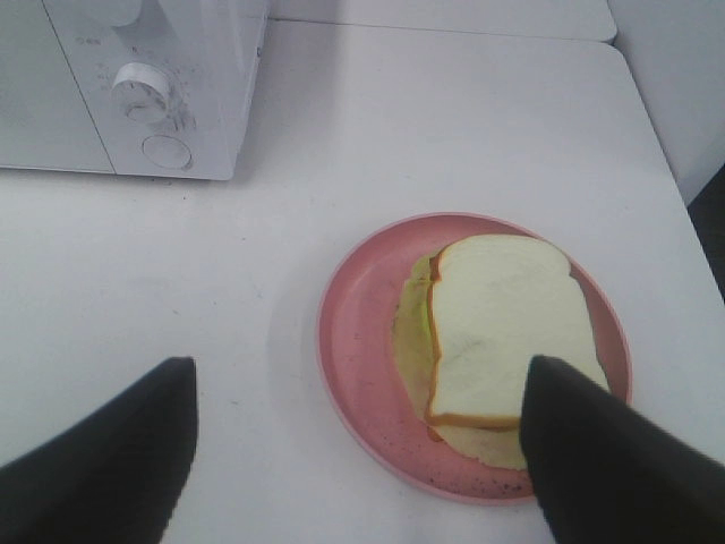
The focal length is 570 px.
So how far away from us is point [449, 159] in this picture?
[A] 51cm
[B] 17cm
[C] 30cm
A
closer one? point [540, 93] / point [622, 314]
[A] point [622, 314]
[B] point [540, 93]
A
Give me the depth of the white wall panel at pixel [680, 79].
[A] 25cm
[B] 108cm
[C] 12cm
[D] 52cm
D
